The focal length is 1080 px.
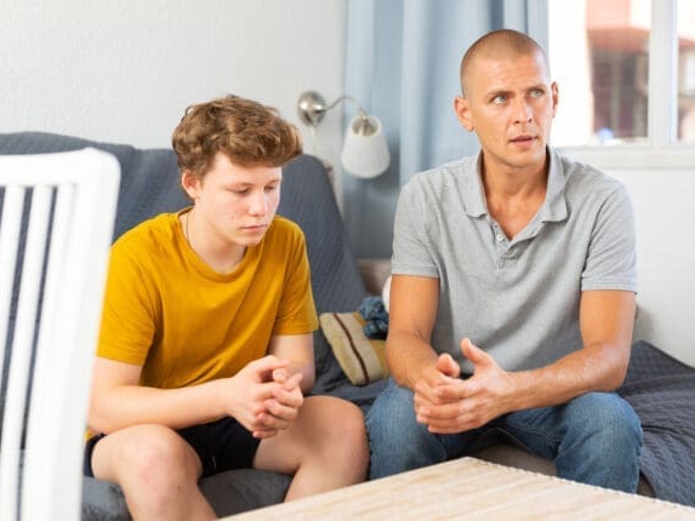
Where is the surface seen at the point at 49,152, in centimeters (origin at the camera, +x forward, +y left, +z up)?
(232, 64, 23)

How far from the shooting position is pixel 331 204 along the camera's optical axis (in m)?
2.86

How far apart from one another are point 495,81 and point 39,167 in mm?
1183

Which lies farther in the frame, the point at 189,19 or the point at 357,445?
the point at 189,19

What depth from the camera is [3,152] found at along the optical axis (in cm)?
225

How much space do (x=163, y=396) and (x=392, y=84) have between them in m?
1.92

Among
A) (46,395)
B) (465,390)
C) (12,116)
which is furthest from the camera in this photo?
(12,116)

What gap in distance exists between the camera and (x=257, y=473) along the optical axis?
1.80 m

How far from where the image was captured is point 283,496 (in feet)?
5.88

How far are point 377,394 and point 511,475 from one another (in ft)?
3.00

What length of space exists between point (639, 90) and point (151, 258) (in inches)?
89.8

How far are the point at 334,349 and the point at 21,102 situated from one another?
94cm

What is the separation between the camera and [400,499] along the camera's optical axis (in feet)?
4.51

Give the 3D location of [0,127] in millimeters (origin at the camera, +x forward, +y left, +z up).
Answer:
(2507, 803, 307)

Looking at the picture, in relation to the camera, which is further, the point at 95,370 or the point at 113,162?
the point at 95,370

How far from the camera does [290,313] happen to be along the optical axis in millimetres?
1890

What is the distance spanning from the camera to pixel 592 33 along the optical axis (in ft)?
11.8

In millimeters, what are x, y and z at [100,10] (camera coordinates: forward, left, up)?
(2705, 618, 625)

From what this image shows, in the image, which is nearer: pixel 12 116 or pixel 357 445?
pixel 357 445

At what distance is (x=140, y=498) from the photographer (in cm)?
153

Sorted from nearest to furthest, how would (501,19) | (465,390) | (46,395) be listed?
(46,395)
(465,390)
(501,19)

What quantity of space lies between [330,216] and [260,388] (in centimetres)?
136

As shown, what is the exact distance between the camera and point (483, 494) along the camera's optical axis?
140 centimetres
